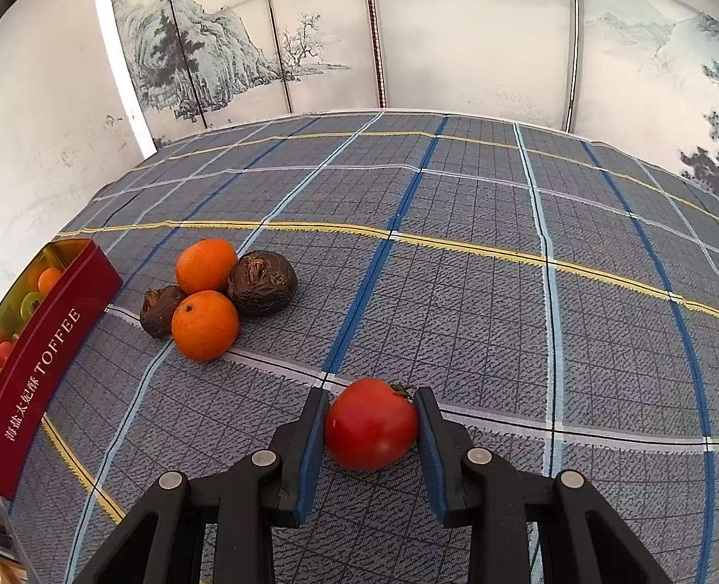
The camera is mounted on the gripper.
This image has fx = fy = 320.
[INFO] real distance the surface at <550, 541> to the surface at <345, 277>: 15.9 cm.
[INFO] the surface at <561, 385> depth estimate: 11.7 cm.
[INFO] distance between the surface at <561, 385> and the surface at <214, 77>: 150.3 cm.
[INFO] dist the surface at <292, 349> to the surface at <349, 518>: 8.4 cm.
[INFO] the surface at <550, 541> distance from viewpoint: 4.7 cm.
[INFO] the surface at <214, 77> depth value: 102.1 cm.
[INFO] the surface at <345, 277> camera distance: 18.1 cm.
